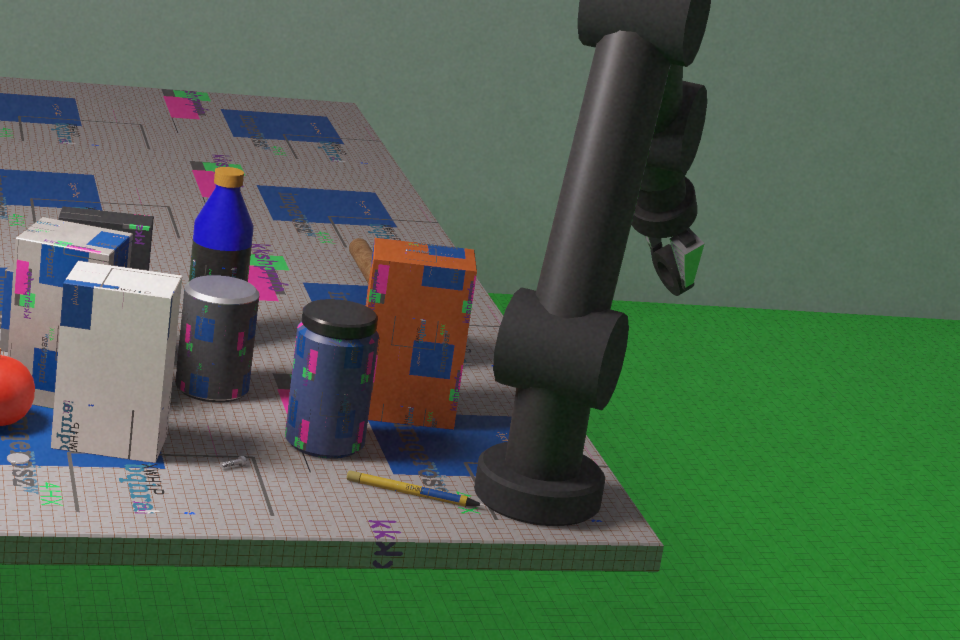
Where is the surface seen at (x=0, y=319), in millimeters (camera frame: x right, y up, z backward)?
(-505, 1, -2185)

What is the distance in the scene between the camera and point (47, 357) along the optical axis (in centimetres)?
197.1

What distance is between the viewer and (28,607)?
3341mm

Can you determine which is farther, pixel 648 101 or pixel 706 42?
pixel 706 42

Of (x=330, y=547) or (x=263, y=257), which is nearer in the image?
(x=330, y=547)

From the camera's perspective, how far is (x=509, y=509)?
189.3 centimetres

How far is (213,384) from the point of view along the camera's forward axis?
204.6 centimetres

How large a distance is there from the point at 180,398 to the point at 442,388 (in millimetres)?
259

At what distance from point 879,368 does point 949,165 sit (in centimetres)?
62.2

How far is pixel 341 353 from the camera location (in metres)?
1.926

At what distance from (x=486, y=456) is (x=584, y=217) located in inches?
9.80

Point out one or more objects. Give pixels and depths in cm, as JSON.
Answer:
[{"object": "box", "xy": [115, 361], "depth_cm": 187.2}]

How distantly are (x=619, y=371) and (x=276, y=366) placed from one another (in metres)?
0.423

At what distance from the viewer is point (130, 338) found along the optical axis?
6.116 feet

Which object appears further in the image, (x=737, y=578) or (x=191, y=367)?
(x=737, y=578)

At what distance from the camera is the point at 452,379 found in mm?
2057

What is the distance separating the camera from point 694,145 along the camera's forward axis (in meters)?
2.125

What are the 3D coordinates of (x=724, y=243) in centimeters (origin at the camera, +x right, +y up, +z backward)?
(61.4, 19.2, -520.9)
